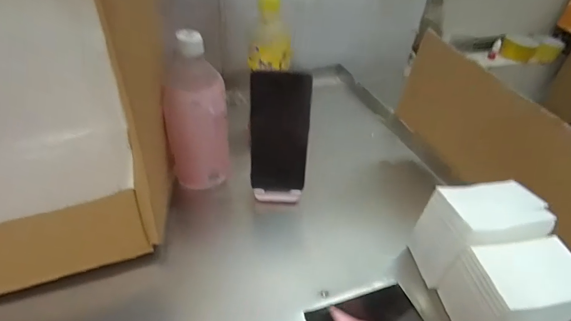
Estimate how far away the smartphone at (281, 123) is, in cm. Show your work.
Opposite edges: (281, 71), (281, 191)
Actual span parallel to the image plane ≈ 15.8 cm
Span in the image = 191 - 71 = 120 px
Focal length ≈ 350 px
Distance = focal length * actual span / span in the image = 350 * 15.8 / 120 = 46.1 cm
